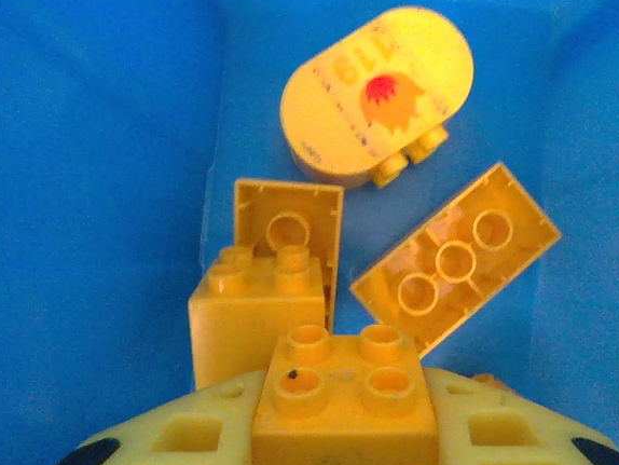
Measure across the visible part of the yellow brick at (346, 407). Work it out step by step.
True size ≈ 3.0 cm
Edges: (257, 407), (432, 407)
Apparent size = 432 - 257 = 175 px
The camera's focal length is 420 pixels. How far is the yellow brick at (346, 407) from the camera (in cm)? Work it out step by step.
Distance from the camera = focal length · true size / apparent size = 420 · 3.0 / 175 = 7.2 cm
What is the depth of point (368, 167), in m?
0.128
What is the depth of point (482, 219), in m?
0.140
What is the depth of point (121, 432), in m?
0.066
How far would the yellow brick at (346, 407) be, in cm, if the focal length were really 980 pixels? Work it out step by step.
Distance from the camera = focal length · true size / apparent size = 980 · 3.0 / 175 = 16.8 cm
